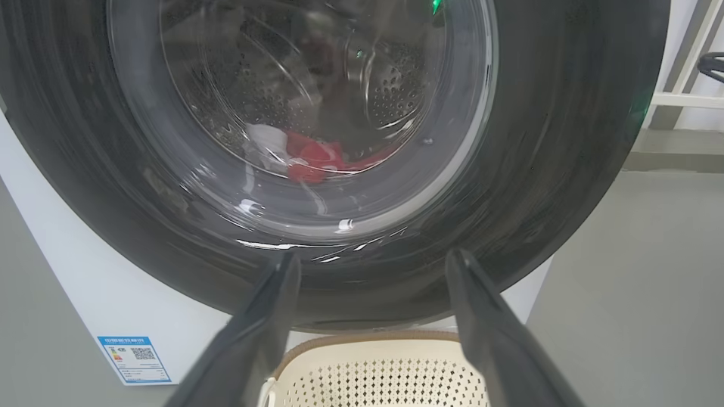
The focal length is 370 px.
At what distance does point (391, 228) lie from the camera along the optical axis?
371 mm

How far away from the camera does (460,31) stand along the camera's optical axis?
311 mm

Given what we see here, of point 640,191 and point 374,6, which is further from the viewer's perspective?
point 640,191

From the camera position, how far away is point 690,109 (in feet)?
4.37

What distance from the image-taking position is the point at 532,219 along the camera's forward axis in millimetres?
309

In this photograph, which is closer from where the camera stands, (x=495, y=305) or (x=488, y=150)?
(x=495, y=305)

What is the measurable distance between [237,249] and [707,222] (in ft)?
3.99

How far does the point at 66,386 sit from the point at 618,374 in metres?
0.89

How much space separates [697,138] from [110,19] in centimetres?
176.7

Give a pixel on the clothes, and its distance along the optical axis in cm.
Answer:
(313, 156), 43.1 cm

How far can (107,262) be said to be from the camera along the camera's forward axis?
16.09 inches

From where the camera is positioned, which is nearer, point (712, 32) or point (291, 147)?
point (291, 147)

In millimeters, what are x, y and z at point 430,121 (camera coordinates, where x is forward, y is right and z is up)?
(367, 70, 82)

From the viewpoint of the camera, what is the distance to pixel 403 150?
1.295 ft

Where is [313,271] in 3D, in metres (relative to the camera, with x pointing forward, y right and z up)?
(0.372, -0.048, -0.069)

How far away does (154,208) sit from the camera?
0.34 m

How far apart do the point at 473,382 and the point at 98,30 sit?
1.836ft

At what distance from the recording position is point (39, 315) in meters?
0.68
